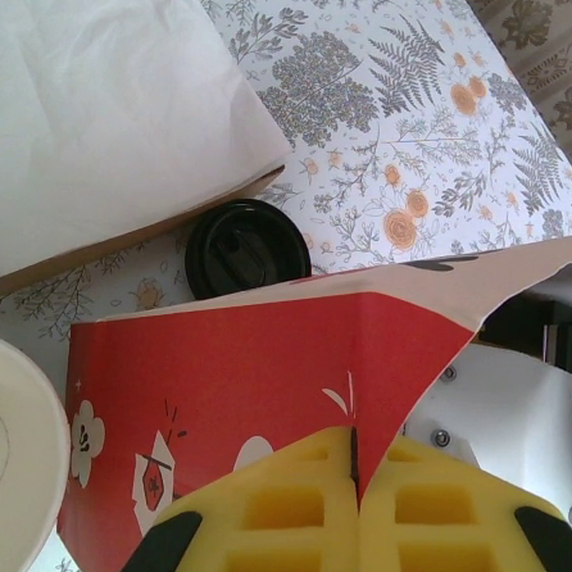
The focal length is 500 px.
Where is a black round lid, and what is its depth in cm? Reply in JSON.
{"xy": [245, 245], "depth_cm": 35.9}
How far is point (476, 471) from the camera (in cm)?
7.3
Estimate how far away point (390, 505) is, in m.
0.065
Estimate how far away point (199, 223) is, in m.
0.325
